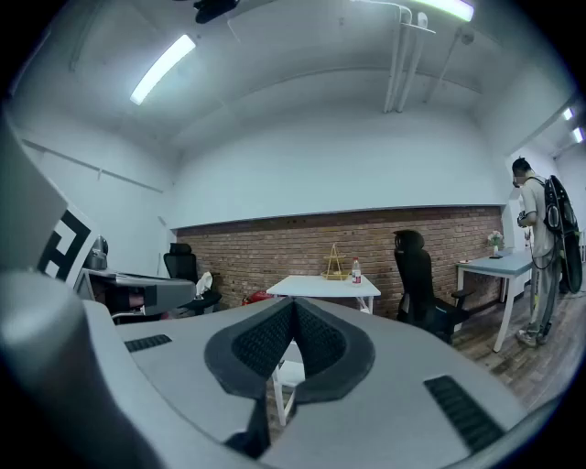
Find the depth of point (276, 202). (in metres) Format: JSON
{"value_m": 1.56}

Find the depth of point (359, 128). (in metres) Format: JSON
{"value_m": 1.38}

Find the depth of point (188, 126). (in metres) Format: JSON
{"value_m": 1.89}

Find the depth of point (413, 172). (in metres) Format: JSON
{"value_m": 1.18}

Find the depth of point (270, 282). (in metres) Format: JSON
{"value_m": 1.60}

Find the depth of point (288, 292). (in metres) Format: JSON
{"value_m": 0.93}

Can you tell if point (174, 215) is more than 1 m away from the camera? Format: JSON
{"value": true}

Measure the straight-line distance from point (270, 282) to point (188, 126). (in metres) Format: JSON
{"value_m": 3.16}

